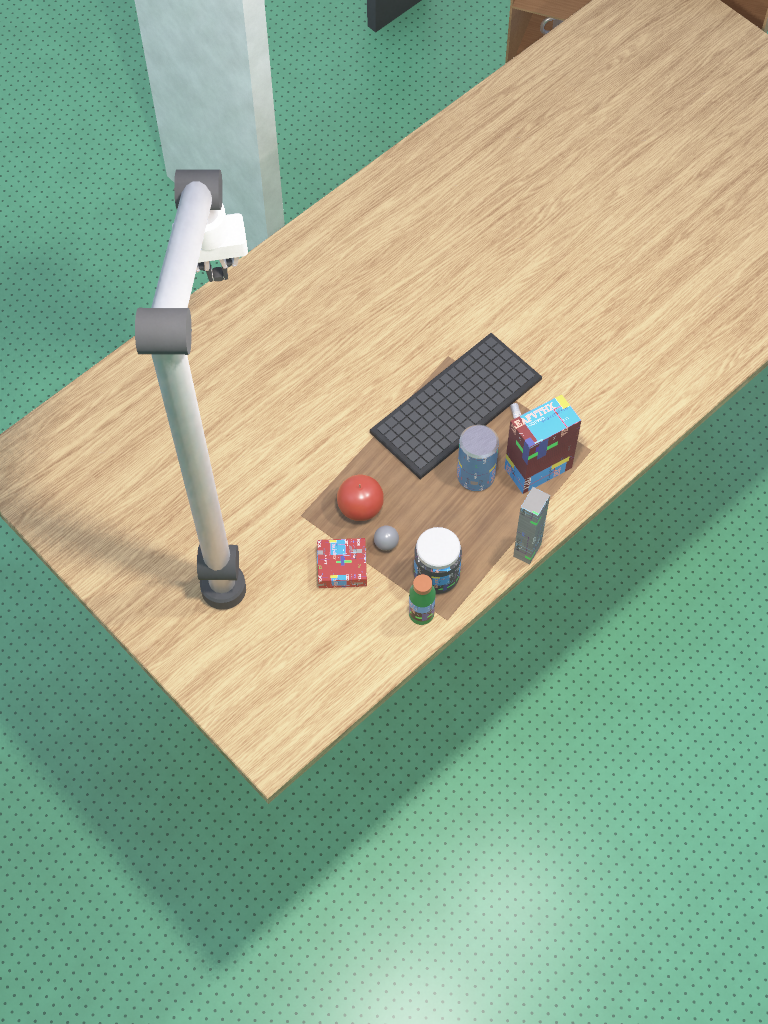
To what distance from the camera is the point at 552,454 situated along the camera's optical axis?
277.8 centimetres

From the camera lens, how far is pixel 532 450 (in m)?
2.720

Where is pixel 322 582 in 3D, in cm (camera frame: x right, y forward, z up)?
(-10.2, 274.5, -11.7)

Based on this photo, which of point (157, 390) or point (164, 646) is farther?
point (157, 390)

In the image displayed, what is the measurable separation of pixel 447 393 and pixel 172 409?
85.5 centimetres

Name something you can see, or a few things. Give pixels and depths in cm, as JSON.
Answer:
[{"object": "bottle", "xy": [422, 600], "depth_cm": 265.5}]

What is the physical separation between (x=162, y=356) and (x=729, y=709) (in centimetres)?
191.8

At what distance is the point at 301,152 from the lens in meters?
4.264

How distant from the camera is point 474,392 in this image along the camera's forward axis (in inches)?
115.15

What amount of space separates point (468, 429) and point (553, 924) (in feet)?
3.746

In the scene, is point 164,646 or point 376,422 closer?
point 164,646

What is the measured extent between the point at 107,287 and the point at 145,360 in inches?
45.28

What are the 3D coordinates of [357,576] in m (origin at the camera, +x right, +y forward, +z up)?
(-0.044, 2.743, -0.107)

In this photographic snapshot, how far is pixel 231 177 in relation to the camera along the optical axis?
12.813 feet

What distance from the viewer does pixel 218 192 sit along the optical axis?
7.601 ft

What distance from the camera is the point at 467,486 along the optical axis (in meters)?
2.839

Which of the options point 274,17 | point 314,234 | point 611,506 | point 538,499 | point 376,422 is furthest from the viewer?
point 274,17

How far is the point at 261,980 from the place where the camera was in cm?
328.0
